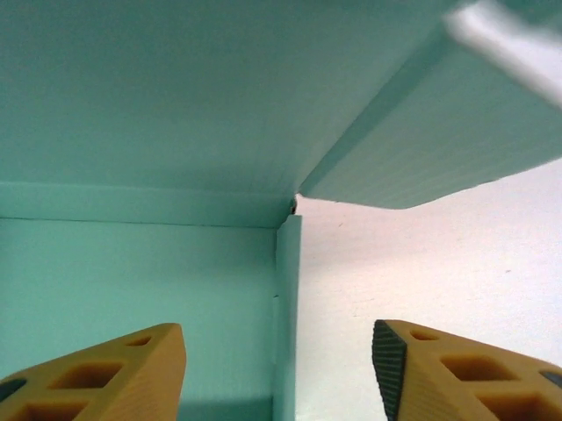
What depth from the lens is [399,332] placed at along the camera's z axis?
0.082 meters

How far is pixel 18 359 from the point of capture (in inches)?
5.75

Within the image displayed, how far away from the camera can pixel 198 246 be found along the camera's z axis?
166 millimetres

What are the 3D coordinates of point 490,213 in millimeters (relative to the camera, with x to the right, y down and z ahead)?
(118, 2, 194)

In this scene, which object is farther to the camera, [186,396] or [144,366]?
[186,396]

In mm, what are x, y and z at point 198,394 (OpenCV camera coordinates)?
(-39, 84, 156)

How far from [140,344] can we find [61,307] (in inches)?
3.85

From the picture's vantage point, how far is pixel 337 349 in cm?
16.9

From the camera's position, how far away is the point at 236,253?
0.168m

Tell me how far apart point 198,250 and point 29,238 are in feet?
0.248

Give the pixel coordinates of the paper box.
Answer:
(133, 132)

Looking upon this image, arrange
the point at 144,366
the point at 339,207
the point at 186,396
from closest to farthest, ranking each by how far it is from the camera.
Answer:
the point at 144,366 < the point at 186,396 < the point at 339,207

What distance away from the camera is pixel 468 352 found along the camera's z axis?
0.236 feet

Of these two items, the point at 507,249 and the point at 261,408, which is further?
the point at 507,249

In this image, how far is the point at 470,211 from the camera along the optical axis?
192mm

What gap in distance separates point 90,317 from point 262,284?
0.079 m

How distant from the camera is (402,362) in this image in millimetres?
79

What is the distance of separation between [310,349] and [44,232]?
136 mm
